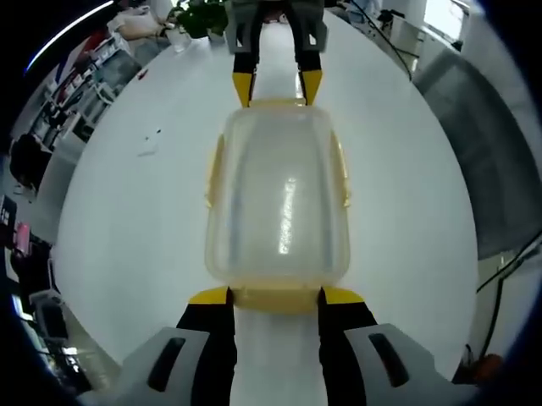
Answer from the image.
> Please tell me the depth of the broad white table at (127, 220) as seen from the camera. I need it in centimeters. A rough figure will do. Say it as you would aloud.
twenty-three centimetres
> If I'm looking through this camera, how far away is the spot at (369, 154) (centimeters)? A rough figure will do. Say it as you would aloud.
twenty-two centimetres
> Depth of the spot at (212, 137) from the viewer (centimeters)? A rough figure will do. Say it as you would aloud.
twenty-six centimetres
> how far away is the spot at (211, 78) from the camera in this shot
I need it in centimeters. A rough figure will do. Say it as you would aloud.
thirty-four centimetres
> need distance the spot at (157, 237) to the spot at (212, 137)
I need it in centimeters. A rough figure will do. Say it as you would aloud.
eighteen centimetres
